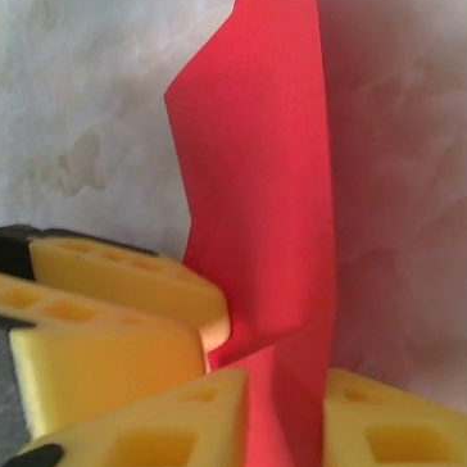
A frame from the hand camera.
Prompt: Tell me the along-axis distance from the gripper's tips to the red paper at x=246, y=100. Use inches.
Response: I'd say 2.7 inches.

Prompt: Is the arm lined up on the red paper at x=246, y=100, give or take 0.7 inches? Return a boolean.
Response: False

